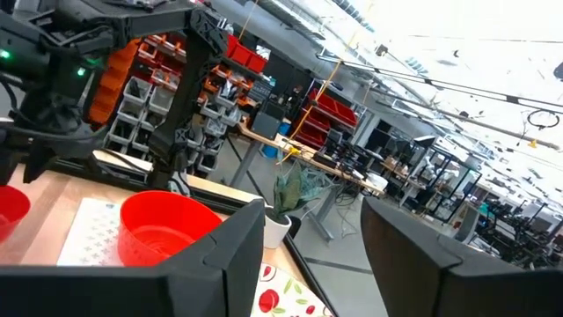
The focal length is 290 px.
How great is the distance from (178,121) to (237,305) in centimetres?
63.3

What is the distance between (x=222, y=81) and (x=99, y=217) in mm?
2106

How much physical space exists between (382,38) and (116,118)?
4.37 metres

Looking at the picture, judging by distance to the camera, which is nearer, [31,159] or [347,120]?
[31,159]

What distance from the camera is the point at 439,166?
516.1cm

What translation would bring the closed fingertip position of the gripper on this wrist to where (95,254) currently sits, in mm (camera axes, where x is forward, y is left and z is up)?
(157, 188, -72)

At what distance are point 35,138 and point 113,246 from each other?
21.9 cm

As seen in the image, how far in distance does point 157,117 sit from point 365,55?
4.04 meters

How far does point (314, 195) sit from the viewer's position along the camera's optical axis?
0.73 m

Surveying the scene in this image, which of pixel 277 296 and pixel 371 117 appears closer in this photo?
pixel 277 296

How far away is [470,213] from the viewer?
134.68 inches

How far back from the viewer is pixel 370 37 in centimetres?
488.1

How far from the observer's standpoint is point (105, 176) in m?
0.64

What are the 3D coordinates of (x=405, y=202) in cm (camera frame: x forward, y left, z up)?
(537.3, -233.5, -82.5)

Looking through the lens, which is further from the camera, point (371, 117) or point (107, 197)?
point (371, 117)

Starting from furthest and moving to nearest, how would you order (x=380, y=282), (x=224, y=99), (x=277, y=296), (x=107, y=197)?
1. (x=224, y=99)
2. (x=107, y=197)
3. (x=277, y=296)
4. (x=380, y=282)

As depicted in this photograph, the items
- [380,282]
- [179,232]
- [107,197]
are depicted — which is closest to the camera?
[380,282]

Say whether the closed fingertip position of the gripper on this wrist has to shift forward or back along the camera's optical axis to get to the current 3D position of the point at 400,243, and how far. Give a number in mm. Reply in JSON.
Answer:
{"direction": "back", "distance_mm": 34}

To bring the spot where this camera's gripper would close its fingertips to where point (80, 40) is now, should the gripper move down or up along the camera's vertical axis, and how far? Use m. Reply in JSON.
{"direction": "up", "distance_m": 0.177}

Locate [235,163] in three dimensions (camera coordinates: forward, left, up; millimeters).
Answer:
(3669, 612, -51)

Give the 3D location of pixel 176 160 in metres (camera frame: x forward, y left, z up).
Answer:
(0.696, 0.261, -0.003)

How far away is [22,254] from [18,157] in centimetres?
13.8

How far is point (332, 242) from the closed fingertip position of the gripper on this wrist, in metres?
3.18

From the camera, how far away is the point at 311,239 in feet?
9.63

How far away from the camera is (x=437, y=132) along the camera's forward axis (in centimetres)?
537.2

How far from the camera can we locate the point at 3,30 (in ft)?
1.04

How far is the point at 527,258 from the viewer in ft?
7.48
